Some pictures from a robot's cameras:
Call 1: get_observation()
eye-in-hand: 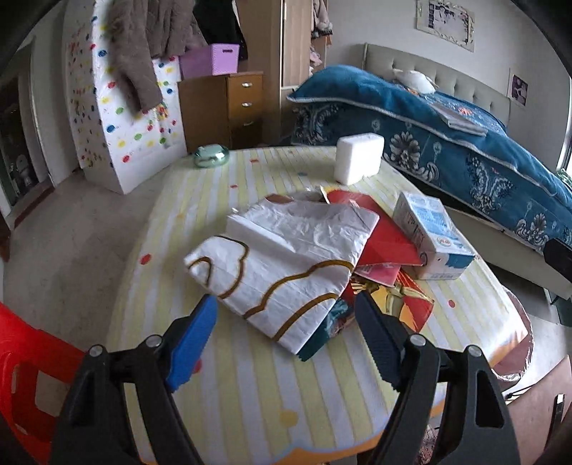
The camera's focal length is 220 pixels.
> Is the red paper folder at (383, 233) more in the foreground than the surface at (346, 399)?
No.
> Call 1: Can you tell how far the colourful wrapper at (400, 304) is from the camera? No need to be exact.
About 146 mm.
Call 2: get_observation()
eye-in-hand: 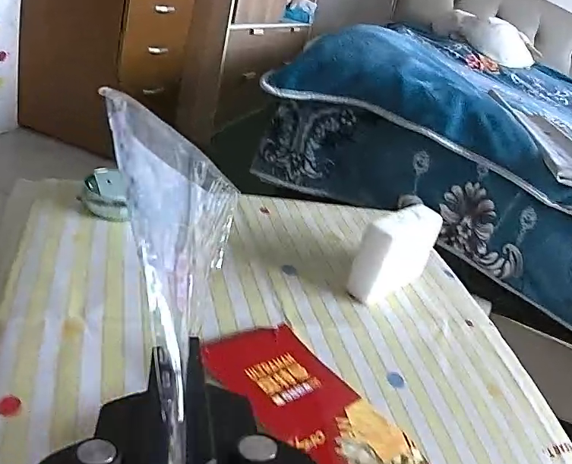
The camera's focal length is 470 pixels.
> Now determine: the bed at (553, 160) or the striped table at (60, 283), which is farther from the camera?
The bed.
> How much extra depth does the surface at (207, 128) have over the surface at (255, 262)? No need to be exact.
About 1265 mm.
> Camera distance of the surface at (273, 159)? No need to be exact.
About 715 mm.
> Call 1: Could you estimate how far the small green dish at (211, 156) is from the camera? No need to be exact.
About 344 mm.
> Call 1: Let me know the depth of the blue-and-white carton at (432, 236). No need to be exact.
About 173 mm.
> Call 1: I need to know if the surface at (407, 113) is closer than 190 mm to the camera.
No.
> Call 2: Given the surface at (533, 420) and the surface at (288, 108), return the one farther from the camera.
The surface at (288, 108).
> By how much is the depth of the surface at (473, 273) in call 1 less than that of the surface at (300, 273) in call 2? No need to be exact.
213 mm.
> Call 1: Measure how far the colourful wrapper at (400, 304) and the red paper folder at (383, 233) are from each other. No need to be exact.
About 65 mm.
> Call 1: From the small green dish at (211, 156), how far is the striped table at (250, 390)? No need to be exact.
About 348 mm.
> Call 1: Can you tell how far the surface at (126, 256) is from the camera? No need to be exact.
About 752 mm.
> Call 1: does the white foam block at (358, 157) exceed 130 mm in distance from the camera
Yes.
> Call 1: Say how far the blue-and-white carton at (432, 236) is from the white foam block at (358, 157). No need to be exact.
About 168 mm.
